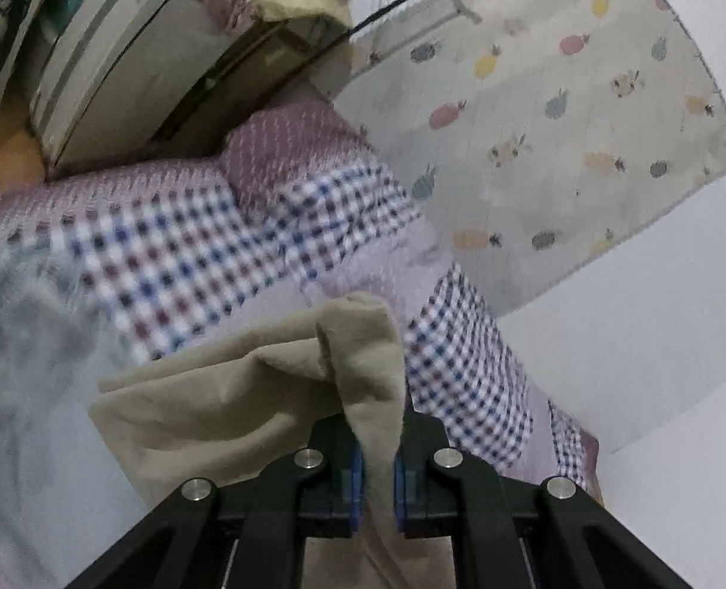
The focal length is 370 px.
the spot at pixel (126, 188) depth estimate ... 20 inches
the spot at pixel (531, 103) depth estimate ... 42 inches
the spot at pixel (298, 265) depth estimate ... 34 inches
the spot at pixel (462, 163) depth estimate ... 47 inches
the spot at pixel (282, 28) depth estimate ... 34 inches
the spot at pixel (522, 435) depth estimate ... 42 inches
